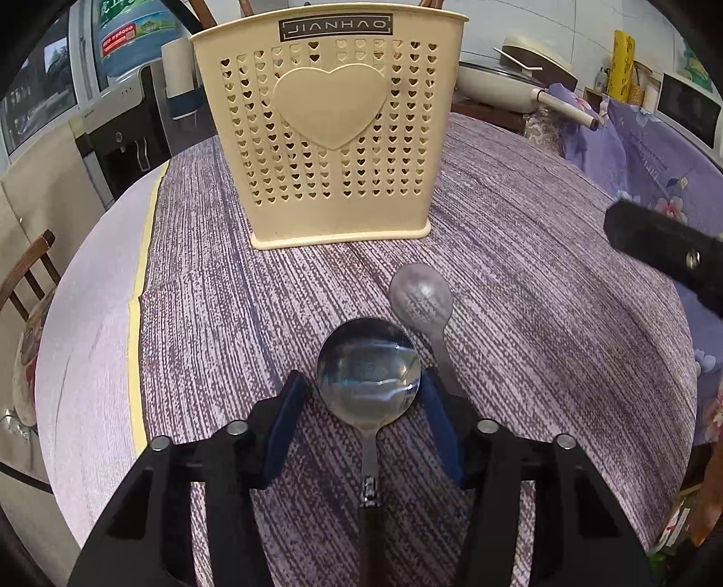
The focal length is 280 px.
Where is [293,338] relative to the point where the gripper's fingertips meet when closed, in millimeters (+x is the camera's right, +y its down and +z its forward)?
(-36, -16, 12)

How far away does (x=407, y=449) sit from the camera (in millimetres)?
107

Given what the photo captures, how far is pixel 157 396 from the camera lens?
0.386 feet

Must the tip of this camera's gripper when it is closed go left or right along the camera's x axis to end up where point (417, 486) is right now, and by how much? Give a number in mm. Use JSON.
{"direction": "right", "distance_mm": 23}

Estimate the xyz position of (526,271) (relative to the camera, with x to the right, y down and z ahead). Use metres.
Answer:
(0.116, -0.023, 0.172)

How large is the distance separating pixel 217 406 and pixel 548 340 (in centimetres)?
18.6

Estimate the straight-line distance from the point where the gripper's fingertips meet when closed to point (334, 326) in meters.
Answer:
0.031

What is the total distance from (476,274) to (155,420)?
212mm

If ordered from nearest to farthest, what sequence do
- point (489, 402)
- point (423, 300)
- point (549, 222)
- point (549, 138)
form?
point (489, 402), point (423, 300), point (549, 222), point (549, 138)

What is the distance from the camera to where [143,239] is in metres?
0.208

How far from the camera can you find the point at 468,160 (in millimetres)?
288

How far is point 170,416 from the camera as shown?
0.111 m

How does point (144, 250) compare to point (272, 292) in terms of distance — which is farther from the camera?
point (144, 250)

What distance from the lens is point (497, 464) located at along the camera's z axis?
2.21 inches

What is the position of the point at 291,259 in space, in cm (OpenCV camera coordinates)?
(-4.8, -2.9, 18.0)

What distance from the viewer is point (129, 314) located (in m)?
0.151

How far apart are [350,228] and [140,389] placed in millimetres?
173

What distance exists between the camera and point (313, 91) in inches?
4.16

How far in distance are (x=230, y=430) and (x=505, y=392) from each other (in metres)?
0.122

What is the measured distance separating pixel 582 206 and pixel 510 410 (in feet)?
0.952

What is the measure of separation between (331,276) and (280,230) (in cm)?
5.1

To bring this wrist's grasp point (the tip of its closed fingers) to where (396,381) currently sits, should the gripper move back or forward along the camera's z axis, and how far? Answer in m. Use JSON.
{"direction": "back", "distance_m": 0.019}

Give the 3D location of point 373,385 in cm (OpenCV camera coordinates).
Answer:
(0.5, 3.4, 11.1)

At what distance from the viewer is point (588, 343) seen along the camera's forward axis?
0.439ft

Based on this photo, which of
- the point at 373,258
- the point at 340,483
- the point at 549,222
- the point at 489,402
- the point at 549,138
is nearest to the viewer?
the point at 340,483

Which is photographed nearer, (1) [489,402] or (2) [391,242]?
(1) [489,402]

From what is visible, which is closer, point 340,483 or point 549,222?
point 340,483
